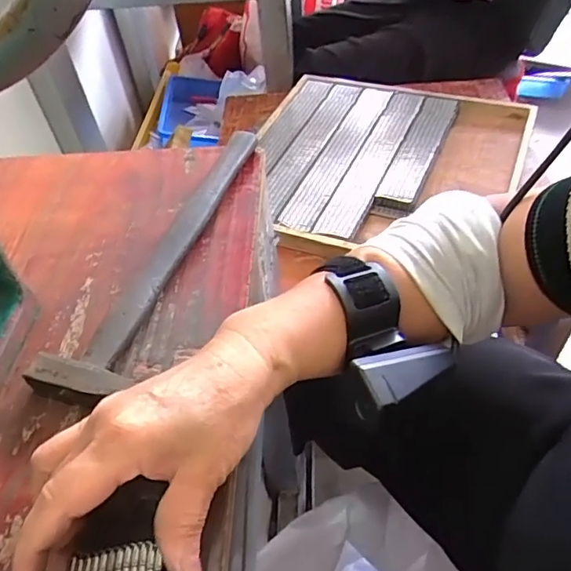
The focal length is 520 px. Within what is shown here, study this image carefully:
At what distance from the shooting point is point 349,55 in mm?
1024

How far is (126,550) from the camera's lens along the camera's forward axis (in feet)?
0.772

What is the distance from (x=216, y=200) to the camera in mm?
418

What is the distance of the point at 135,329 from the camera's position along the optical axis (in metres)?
0.335

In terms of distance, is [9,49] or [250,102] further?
[250,102]

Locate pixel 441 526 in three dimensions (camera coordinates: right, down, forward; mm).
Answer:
(145, 223, 485)

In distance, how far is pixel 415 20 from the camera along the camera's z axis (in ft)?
3.533

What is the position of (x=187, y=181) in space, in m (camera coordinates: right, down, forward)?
(-0.086, -0.091, 0.460)

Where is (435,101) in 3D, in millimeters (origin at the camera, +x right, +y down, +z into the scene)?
(255, -312, 889)

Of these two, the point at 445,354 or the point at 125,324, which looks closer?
the point at 445,354

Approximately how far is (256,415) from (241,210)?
0.706 ft

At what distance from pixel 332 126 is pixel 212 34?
1.207 metres

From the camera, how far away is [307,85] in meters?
0.954

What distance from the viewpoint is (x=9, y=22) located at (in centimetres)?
28.2

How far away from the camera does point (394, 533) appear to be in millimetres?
648

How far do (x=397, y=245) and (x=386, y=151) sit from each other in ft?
1.720

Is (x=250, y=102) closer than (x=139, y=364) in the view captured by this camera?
No

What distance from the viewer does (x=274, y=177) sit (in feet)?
2.563

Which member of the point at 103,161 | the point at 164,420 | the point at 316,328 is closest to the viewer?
the point at 164,420

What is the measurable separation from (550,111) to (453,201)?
1.756 metres

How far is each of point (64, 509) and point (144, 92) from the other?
1.530 metres

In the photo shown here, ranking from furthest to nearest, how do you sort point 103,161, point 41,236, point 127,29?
point 127,29
point 103,161
point 41,236

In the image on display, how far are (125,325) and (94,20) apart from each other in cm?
114.2
